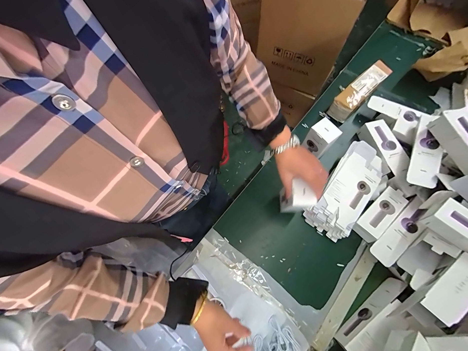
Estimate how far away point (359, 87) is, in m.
0.721
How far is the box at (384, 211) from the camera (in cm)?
61.0
